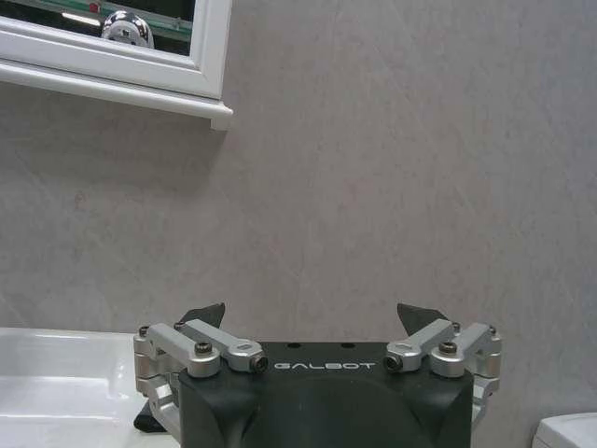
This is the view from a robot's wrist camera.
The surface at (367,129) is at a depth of 27 in.
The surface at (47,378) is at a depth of 23 in.
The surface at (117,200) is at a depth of 24 in.
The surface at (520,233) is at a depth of 31 in.
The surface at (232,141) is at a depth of 25 in.
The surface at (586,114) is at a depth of 31 in.
